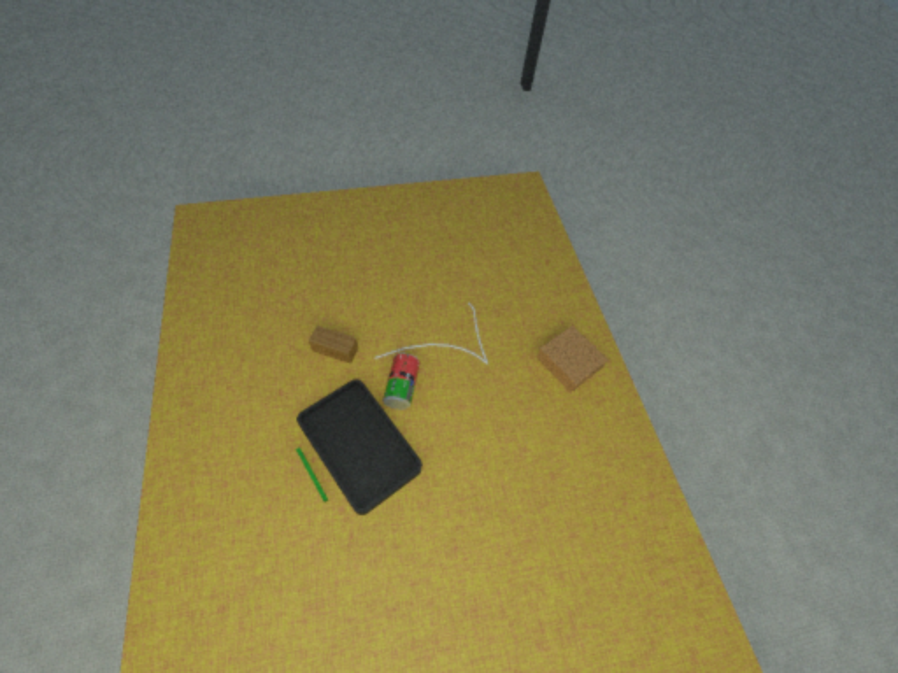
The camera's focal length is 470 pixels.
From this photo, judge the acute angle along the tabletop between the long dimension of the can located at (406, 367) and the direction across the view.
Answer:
81°
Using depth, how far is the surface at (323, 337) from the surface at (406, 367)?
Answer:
22.0 cm
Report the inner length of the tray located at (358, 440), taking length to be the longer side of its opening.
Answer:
25.4 cm
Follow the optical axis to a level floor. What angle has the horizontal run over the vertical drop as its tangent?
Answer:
31°
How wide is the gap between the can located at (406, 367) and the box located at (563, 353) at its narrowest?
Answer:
30.0 cm
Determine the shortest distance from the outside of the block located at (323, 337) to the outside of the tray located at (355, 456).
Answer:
5.8 cm
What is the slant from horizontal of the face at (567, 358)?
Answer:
1°
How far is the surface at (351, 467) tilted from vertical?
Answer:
90°
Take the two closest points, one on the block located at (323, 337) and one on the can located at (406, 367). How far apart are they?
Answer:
10.0 cm
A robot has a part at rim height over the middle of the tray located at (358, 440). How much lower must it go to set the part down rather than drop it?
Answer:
2.0 cm
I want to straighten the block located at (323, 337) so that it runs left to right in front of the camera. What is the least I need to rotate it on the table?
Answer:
18°
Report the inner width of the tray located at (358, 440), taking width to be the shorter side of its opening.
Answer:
15.5 cm
